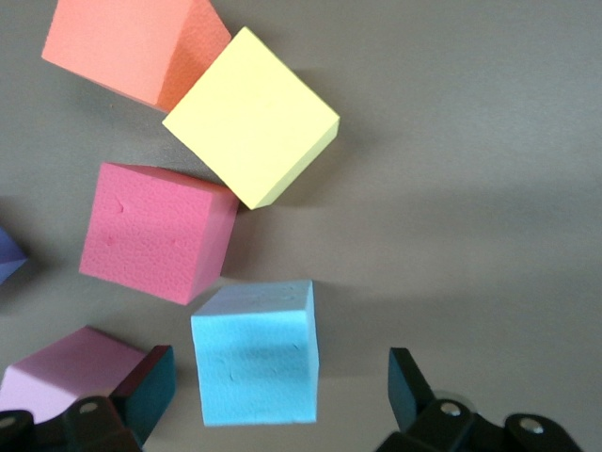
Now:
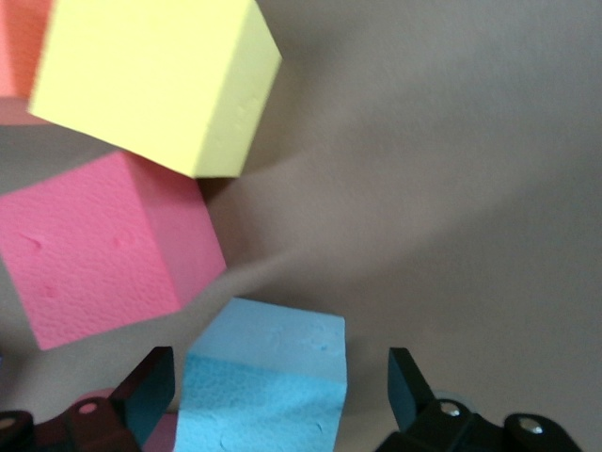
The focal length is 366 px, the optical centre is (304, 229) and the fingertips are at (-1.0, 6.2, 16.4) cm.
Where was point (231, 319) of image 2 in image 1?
[225, 296]
